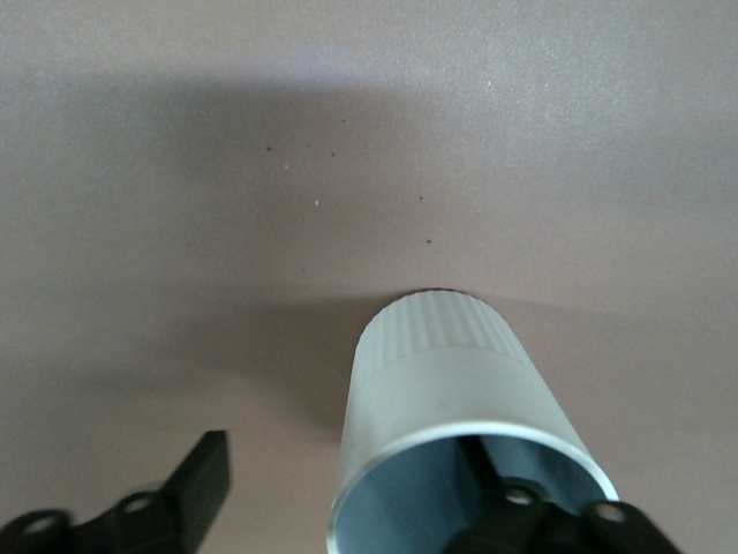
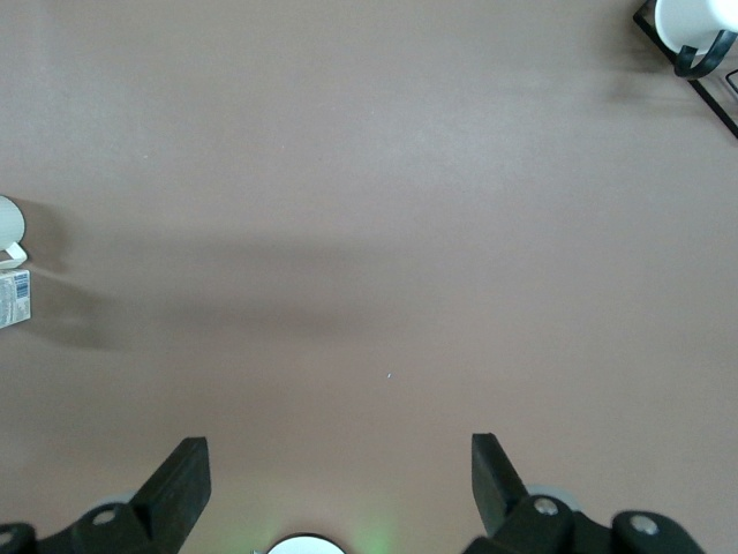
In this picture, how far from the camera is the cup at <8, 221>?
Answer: 0.57 meters
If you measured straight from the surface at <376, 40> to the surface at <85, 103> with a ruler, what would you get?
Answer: 0.38 meters
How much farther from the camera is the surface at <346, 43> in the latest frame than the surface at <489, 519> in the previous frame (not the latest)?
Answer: 0.45 meters
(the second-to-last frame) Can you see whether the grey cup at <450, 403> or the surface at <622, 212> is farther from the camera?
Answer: the surface at <622, 212>
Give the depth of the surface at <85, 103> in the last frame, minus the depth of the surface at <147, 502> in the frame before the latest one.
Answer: 0.46 meters
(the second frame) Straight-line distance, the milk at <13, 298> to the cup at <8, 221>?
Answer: 0.11 meters
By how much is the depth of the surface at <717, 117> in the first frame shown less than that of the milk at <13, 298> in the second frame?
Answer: 0.43 meters
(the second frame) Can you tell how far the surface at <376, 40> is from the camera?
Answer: 0.55 meters
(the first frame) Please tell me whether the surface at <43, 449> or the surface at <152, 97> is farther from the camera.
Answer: the surface at <43, 449>
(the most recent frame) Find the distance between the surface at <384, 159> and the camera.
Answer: 0.58 meters
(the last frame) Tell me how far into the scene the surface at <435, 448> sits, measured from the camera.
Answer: 0.66 meters
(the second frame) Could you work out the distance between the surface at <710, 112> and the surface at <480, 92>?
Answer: 0.29 meters
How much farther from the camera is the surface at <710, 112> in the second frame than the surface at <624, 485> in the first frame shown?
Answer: 0.32 meters
